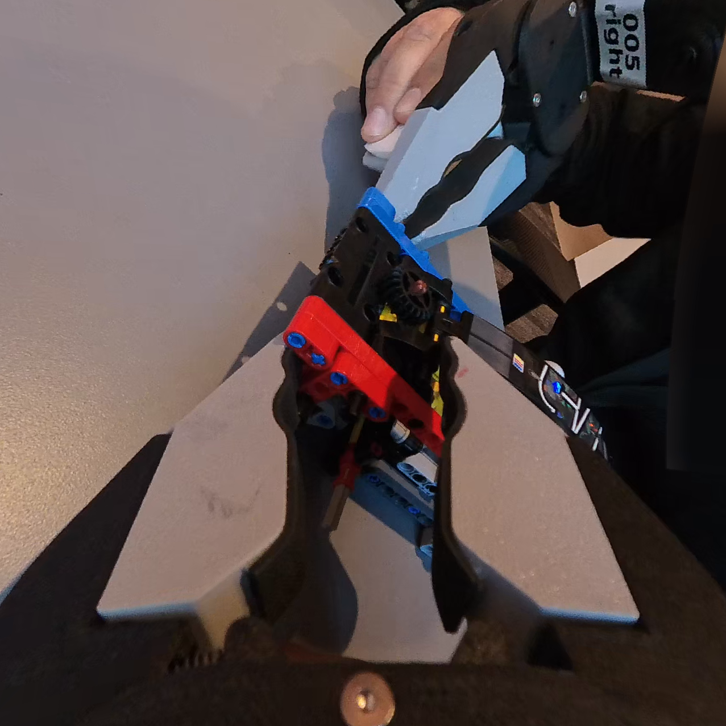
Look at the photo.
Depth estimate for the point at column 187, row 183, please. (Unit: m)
0.178 metres
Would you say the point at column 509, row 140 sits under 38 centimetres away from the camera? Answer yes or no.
Yes
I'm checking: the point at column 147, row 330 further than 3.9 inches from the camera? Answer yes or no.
Yes
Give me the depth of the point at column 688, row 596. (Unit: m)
0.062 metres
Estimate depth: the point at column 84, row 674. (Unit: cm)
5.4 centimetres
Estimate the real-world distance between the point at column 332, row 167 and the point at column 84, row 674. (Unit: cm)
24.6 centimetres
